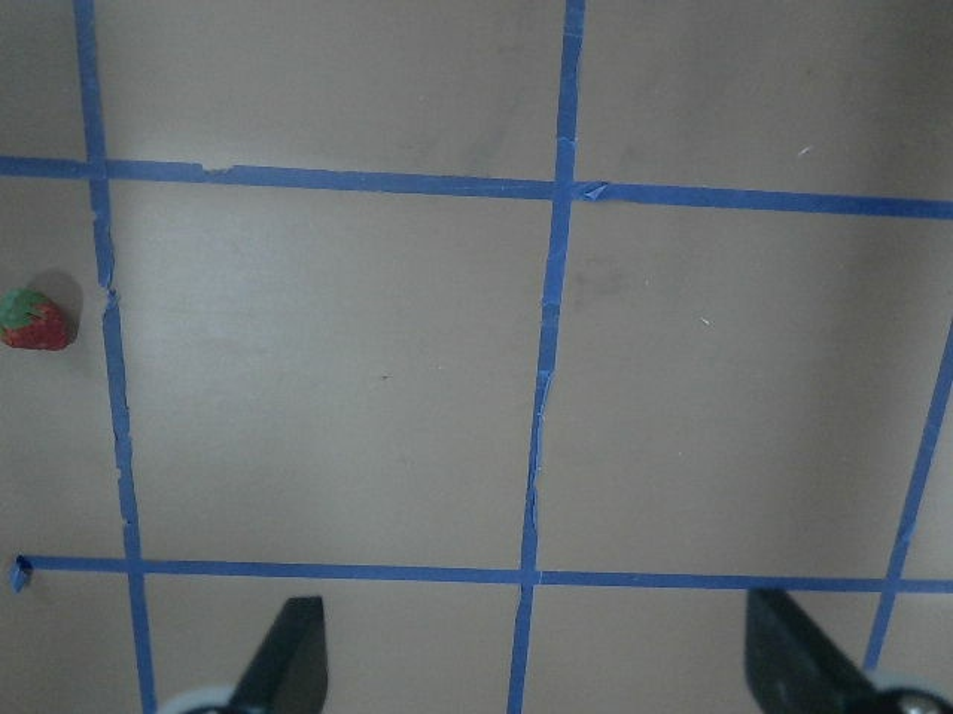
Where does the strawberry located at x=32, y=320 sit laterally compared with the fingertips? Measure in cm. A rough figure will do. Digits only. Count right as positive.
-24
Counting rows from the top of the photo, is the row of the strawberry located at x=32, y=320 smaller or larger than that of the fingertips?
smaller
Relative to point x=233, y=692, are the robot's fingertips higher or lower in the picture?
higher
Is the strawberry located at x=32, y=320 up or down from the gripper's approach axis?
up
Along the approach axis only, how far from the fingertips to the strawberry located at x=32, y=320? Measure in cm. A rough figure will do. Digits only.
20
